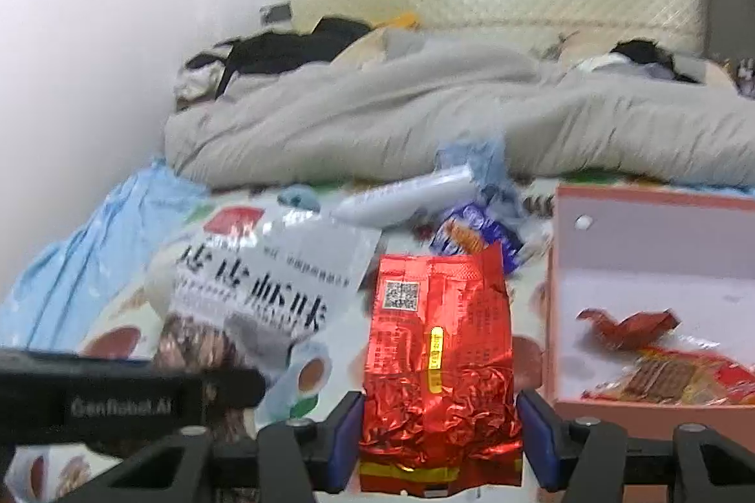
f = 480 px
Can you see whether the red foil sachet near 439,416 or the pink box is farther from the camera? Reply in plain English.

The pink box lies farther out.

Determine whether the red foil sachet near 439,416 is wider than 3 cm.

Yes

